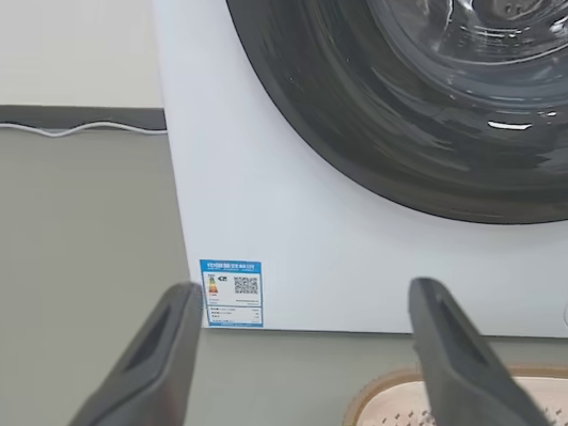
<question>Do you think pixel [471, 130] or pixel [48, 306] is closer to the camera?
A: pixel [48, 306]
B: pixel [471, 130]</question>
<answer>B</answer>
